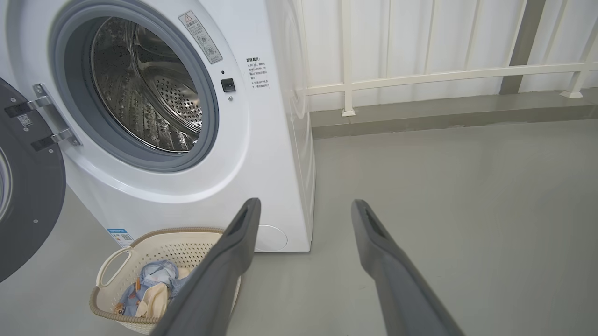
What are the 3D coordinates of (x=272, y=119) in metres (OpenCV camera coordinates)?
(-0.043, -0.085, 0.411)

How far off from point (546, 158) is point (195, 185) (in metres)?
1.17

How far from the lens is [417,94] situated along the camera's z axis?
1237 millimetres

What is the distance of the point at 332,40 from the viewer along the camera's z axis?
3.559 feet

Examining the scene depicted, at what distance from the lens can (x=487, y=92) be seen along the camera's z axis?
46.42 inches

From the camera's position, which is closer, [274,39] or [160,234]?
[274,39]

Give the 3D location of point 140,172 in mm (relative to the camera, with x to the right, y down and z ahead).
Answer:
(-358, 12, 529)

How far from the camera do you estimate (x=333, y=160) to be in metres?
1.01

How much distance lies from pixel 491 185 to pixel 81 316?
4.067 ft

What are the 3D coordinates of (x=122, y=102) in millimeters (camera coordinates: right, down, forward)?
(-415, -155, 544)

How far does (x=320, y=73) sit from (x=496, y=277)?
104.0 cm

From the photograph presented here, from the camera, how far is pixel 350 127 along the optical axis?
3.798ft

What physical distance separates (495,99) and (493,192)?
2.354 feet

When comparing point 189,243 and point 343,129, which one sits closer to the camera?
point 189,243

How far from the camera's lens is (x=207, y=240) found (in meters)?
0.59

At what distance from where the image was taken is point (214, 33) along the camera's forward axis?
0.36 metres

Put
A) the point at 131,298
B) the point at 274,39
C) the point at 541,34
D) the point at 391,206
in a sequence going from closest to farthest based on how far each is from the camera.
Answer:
the point at 274,39 < the point at 131,298 < the point at 391,206 < the point at 541,34

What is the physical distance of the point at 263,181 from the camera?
48.9cm

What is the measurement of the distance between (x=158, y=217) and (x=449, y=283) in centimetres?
71.0

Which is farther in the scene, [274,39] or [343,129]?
[343,129]

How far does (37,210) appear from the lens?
1.455ft

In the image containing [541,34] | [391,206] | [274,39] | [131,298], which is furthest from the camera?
[541,34]

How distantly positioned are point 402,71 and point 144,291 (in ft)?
4.30
